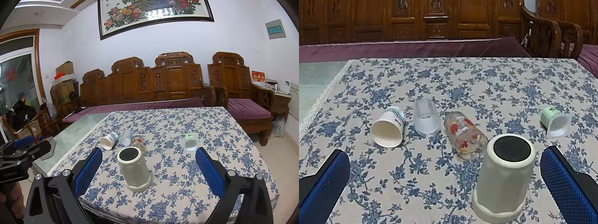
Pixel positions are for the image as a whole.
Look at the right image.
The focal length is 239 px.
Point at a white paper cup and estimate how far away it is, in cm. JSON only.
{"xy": [388, 128], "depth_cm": 48.5}
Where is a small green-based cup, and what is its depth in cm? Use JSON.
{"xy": [555, 122], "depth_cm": 50.7}
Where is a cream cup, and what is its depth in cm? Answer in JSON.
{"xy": [504, 180], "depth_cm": 29.1}
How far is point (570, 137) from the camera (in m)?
0.514
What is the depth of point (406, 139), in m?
0.529
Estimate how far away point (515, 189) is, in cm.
30.0
